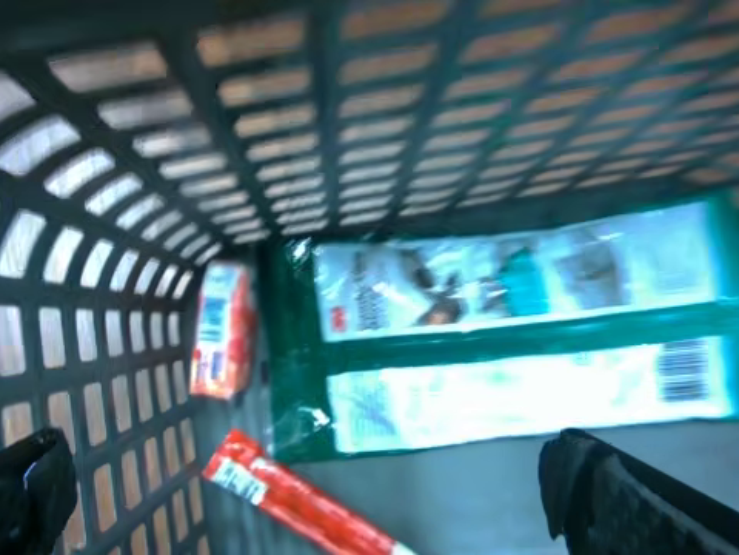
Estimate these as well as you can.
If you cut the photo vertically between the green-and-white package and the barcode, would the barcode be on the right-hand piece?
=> Yes.
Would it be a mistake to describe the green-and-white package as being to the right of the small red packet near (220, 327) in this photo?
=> No.
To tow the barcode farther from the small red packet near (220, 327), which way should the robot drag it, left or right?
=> Right.
